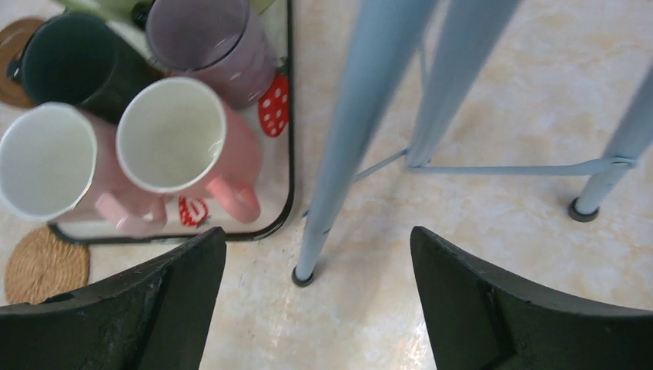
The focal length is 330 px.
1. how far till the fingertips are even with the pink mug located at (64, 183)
Something like 72 millimetres.
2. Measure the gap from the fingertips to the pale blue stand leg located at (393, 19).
My estimate: 105 millimetres.
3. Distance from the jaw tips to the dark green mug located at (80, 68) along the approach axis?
It's 191 millimetres.
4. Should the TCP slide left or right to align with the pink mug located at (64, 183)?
Left!
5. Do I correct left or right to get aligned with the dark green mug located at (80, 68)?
Left, as far as I can tell.
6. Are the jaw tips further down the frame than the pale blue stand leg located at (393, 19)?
Yes.
